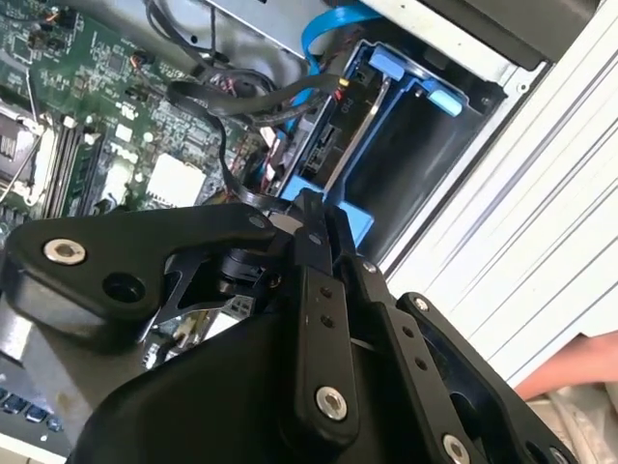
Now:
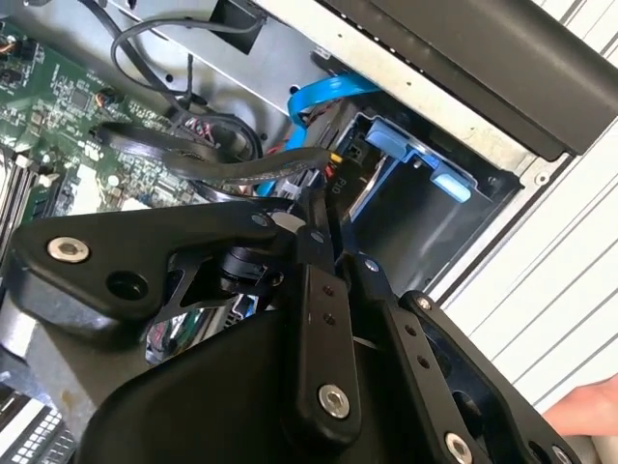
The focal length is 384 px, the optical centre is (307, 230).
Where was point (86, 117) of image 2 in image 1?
[122, 79]
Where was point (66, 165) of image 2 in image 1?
[106, 125]
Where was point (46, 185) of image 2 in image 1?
[90, 142]
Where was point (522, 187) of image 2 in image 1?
[506, 96]
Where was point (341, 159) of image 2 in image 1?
[348, 83]
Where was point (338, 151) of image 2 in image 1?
[345, 76]
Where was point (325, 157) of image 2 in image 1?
[335, 82]
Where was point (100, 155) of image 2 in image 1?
[135, 114]
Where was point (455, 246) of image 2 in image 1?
[451, 159]
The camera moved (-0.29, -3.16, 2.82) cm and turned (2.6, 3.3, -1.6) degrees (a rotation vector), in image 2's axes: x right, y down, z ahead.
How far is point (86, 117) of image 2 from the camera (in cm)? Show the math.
Match in image 1: (122, 79)
Lens distortion: small
Corrected for the turn = (122, 79) rotated by (-2.6, -3.3, 1.6) degrees = (102, 89)
Parallax in y = 89 − 117 = -28 px
Pixels from centre = 89 − 230 = -141 px
Depth = (focal length × move down − pixels from centre × move ahead) ÷ parallax = (384 × (-3.16) − (-141) × 2.82) ÷ (-28) = (-1213.44 − (-397.62)) ÷ (-28) = -815.82 ÷ (-28) = 29.1 cm
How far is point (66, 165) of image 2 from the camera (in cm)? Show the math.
Match in image 1: (106, 125)
Lens distortion: small
Corrected for the turn = (106, 125) rotated by (-2.6, -3.3, 1.6) degrees = (82, 134)
Parallax in y = 134 − 165 = -31 px
Pixels from centre = 134 − 230 = -96 px
Depth = (focal length × move down − pixels from centre × move ahead) ÷ parallax = (384 × (-3.16) − (-96) × 2.82) ÷ (-31) = (-1213.44 − (-270.72)) ÷ (-31) = -942.72 ÷ (-31) = 30.4 cm
